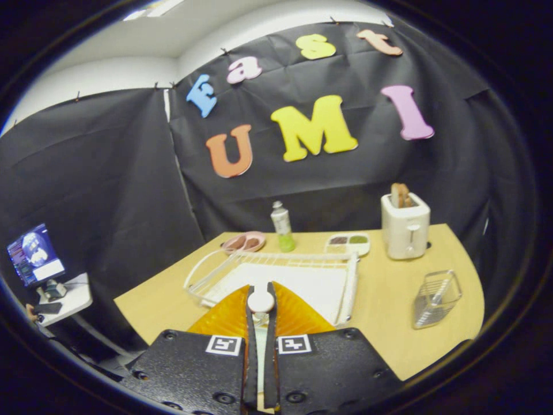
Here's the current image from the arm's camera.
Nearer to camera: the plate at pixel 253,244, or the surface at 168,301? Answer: surface at 168,301
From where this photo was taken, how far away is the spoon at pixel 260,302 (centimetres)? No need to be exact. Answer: 10
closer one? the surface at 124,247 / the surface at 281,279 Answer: surface at 281,279
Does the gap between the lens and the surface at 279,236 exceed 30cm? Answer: yes
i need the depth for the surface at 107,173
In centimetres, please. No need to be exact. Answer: 67
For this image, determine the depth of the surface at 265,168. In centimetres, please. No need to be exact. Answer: 92
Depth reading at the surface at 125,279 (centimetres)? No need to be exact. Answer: 71
